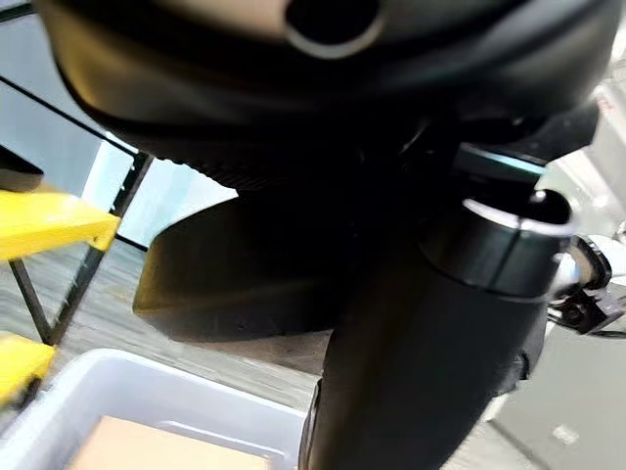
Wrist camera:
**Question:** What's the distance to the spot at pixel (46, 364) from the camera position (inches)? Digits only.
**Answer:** 25.8

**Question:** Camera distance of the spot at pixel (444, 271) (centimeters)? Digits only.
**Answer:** 5.4

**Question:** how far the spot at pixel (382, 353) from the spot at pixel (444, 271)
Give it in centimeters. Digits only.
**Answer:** 2.2

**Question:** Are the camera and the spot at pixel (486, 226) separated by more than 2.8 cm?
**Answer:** yes

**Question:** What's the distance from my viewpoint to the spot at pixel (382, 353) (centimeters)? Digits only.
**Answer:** 6.2

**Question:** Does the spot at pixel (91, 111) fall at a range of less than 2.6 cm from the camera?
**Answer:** no

